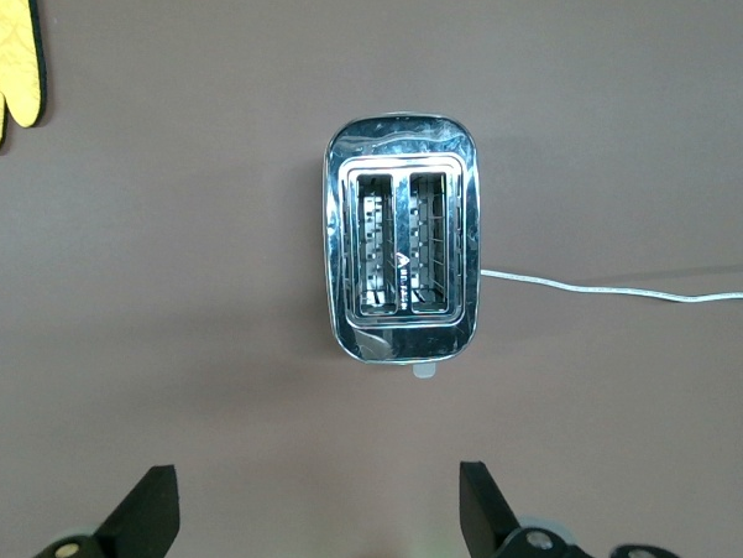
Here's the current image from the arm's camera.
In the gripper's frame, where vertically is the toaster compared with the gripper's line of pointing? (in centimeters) 7.8 up
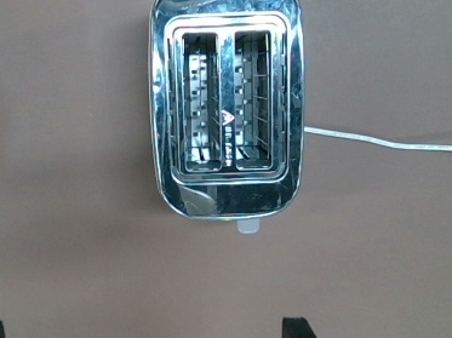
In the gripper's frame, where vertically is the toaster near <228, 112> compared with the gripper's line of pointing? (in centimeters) 6.8 up
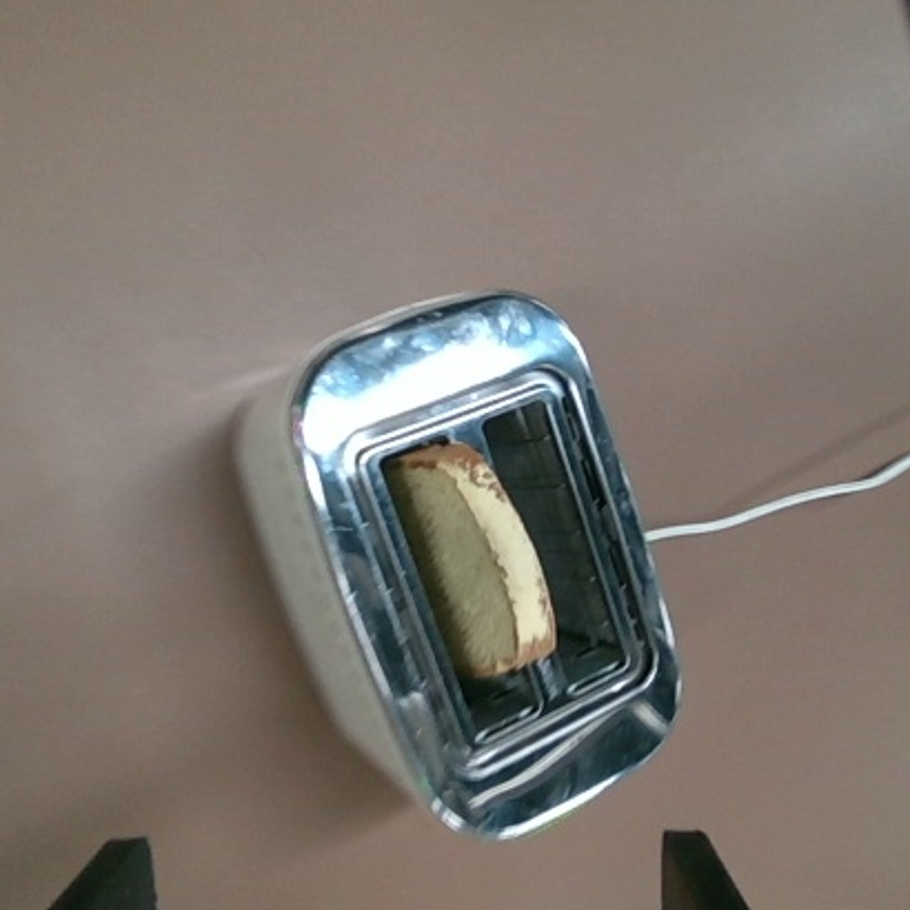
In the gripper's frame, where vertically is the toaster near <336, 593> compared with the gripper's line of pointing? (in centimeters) 1.0 up
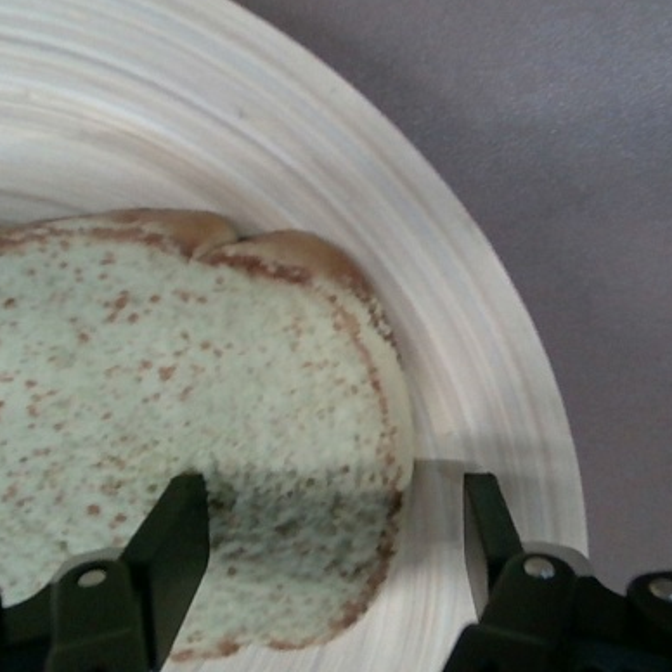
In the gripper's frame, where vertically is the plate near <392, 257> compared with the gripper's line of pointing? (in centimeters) 6.1 up
